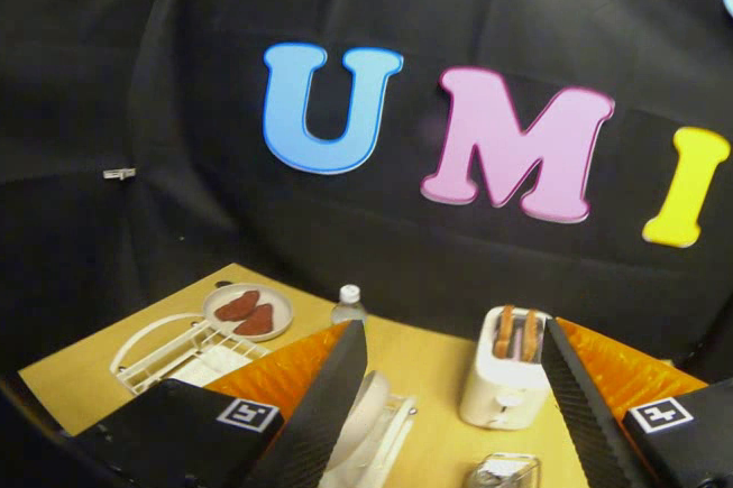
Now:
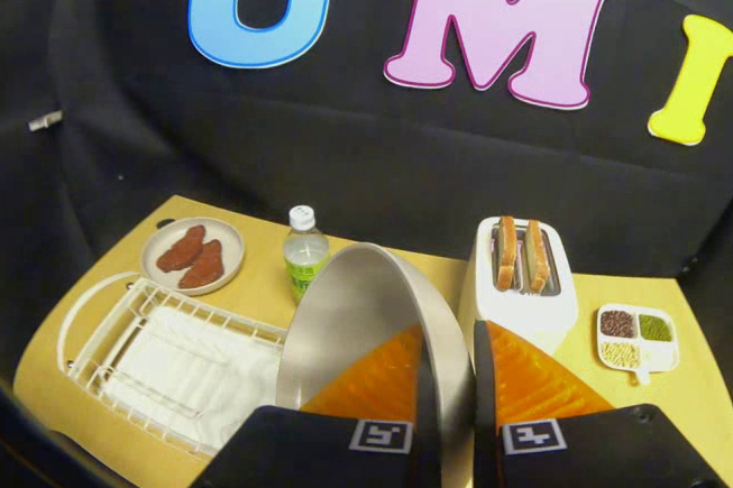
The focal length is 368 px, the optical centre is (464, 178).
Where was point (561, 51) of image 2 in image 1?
[565, 172]
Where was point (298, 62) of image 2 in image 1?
[353, 172]
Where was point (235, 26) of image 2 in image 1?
[303, 134]
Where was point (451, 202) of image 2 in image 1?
[473, 294]
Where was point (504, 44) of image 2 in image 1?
[517, 168]
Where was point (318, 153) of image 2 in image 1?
[363, 246]
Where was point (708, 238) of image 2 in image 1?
[713, 324]
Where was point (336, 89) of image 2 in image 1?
[381, 197]
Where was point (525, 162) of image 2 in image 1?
[535, 263]
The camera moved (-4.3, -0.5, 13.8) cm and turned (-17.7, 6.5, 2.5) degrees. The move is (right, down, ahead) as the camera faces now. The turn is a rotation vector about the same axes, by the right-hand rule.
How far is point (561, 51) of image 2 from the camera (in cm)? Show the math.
Same point in image 1: (565, 172)
Lens distortion: too large to triangulate
Depth by eye ≈ 55.4 cm
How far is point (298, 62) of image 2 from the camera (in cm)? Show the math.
Same point in image 1: (353, 172)
Lens distortion: too large to triangulate
Depth by eye ≈ 53.1 cm
